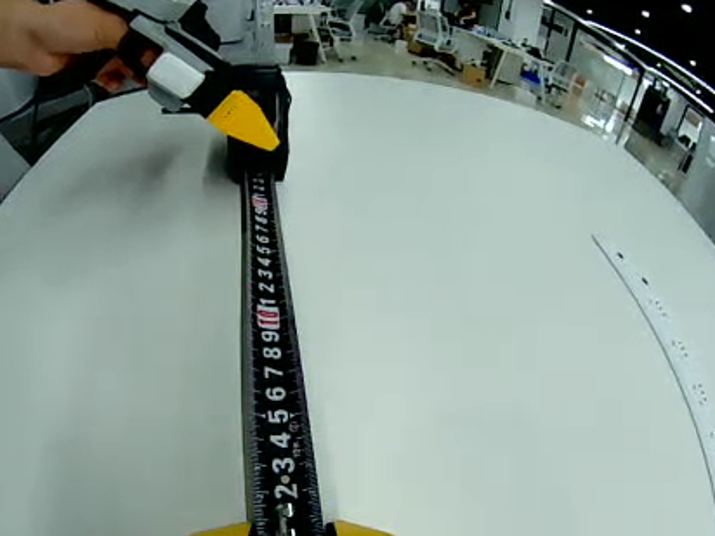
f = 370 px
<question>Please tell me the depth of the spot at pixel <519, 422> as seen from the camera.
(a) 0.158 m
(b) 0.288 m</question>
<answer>a</answer>
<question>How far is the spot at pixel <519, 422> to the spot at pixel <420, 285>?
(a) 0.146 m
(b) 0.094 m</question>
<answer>b</answer>
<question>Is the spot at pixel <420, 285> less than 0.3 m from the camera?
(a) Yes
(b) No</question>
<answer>a</answer>
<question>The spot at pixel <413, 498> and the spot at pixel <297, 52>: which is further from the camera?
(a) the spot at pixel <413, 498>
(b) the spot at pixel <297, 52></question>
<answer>b</answer>
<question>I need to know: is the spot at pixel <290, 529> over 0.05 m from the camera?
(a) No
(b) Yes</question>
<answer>b</answer>
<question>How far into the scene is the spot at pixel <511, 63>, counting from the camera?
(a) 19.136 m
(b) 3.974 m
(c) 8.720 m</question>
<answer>b</answer>
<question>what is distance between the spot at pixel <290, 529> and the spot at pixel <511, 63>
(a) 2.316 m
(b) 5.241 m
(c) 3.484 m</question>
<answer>b</answer>
